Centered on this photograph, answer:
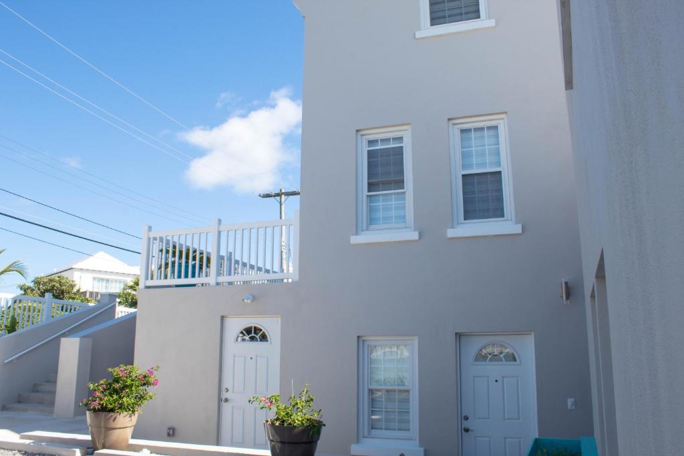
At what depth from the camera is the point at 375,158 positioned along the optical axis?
1016 cm

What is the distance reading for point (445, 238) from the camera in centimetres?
929

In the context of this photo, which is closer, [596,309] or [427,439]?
[596,309]

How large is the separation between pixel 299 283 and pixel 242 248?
4.41 ft

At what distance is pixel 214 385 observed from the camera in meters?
10.4

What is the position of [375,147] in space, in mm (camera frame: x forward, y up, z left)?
(10211, 1327, -548)

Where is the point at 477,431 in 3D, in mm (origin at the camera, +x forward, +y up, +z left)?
(8711, -2878, -1911)

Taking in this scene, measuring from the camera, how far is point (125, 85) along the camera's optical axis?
898 inches

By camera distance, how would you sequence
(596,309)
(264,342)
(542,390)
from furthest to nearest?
(264,342), (542,390), (596,309)

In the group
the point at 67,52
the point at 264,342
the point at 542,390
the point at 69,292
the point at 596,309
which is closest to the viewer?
the point at 596,309

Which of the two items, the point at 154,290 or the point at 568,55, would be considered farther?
the point at 154,290

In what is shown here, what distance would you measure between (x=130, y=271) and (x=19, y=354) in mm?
33514

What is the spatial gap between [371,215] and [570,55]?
465 centimetres

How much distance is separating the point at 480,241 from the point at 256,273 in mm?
3882

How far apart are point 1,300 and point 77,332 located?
2.00 m

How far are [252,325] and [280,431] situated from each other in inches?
126

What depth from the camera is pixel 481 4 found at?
9914 millimetres

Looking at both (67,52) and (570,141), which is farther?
(67,52)

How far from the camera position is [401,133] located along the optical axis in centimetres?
1007

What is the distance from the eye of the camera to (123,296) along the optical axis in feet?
90.7

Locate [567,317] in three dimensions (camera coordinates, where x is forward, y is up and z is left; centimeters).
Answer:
(852, -124, -312)

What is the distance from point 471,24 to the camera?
9773mm

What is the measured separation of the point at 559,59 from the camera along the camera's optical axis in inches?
366
